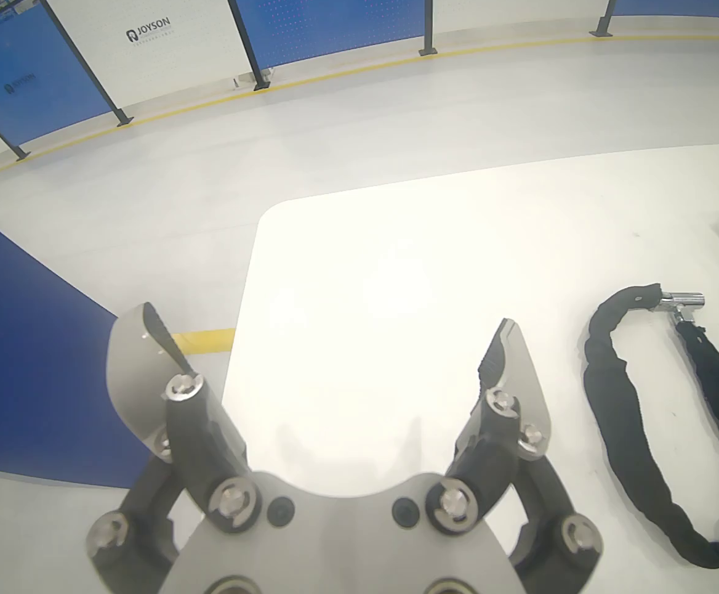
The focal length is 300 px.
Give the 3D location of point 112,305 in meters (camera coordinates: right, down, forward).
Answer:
(-1.301, 0.041, 1.446)

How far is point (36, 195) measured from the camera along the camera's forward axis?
7.650 feet

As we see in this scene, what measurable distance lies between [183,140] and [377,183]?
1.83 m

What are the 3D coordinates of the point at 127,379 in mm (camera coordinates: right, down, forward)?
(-71, 25, 84)

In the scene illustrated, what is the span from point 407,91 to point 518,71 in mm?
841

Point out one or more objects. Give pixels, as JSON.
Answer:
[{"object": "chain", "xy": [617, 413]}]

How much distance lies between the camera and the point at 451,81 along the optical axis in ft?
7.30

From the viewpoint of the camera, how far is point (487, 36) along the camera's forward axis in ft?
8.12

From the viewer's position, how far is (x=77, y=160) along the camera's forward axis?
8.381 ft

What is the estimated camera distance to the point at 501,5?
7.376ft

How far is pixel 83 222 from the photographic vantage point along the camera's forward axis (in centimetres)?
191.8

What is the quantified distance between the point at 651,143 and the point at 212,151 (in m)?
2.78

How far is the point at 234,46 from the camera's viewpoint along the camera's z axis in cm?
233.9

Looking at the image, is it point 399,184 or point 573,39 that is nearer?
point 399,184

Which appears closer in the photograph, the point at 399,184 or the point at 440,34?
the point at 399,184

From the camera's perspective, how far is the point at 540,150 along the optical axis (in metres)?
1.62

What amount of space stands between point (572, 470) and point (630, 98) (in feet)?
8.66

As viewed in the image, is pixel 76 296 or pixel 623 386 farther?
pixel 76 296
